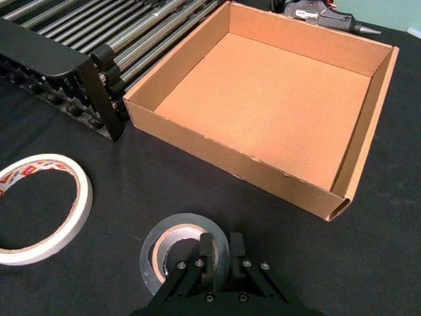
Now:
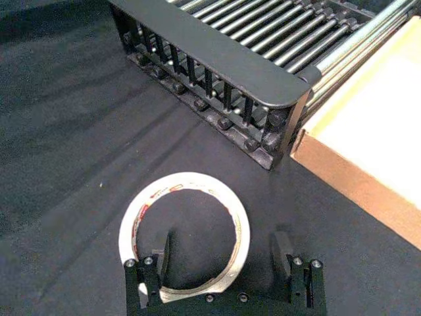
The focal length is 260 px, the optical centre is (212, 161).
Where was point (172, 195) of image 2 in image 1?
[27, 179]
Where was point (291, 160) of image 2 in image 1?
[135, 129]
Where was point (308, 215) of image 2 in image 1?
[144, 168]
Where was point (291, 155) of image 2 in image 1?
[134, 125]
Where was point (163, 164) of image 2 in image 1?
[19, 155]
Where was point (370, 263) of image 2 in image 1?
[192, 192]
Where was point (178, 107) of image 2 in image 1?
[37, 105]
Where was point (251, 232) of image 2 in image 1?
[95, 191]
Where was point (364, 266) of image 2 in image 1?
[187, 195]
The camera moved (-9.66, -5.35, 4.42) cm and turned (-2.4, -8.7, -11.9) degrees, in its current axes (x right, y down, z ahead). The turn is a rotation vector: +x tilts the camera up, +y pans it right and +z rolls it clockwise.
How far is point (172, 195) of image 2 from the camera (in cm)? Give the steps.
In image 1: (27, 179)
Lens distortion: small
Corrected for the turn = (27, 179) rotated by (2.4, 8.7, 11.9) degrees = (82, 136)
Parallax in x = 82 - 172 = -90 px
Pixels from centre = 82 - 212 = -130 px
Depth = (focal length × move right - pixels from centre × move ahead) / parallax = (260 × (-9.66) - (-130) × 4.42) / (-90) = (-2511.6 - (-574.6)) / (-90) = -1937 / (-90) = 21.5 cm
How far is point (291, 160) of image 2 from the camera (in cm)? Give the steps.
In image 1: (135, 129)
Lens distortion: small
Corrected for the turn = (135, 129) rotated by (2.4, 8.7, 11.9) degrees = (185, 108)
Parallax in x = 185 - 291 = -106 px
Pixels from centre = 185 - 212 = -27 px
Depth = (focal length × move right - pixels from centre × move ahead) / parallax = (260 × (-9.66) - (-27) × 4.42) / (-106) = (-2511.6 - (-119.34)) / (-106) = -2392.26 / (-106) = 22.6 cm
